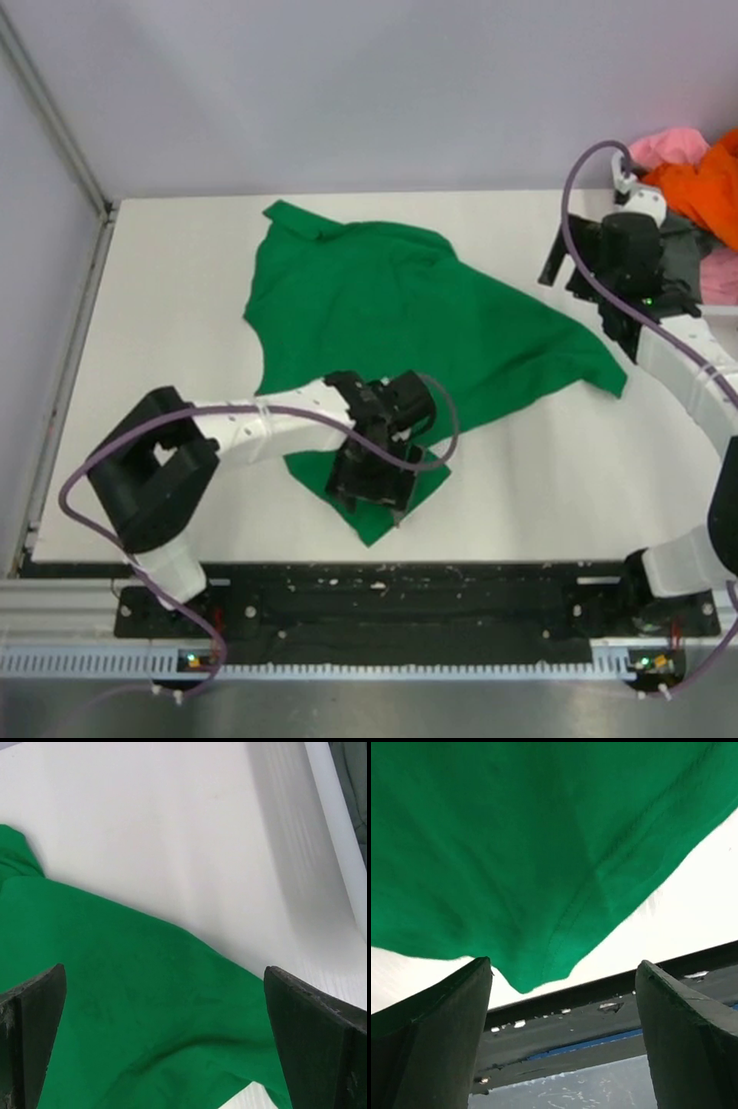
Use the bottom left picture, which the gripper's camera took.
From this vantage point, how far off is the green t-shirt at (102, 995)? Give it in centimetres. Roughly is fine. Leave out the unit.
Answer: 32
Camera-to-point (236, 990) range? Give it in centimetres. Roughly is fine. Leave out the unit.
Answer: 30
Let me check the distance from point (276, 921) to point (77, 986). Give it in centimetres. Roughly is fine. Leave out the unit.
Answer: 20
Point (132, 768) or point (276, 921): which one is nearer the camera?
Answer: point (276, 921)
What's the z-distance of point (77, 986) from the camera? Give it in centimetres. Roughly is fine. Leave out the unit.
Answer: 33
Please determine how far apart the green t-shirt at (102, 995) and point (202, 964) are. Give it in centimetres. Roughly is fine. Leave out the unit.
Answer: 10
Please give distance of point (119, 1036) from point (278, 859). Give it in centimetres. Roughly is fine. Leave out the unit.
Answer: 23
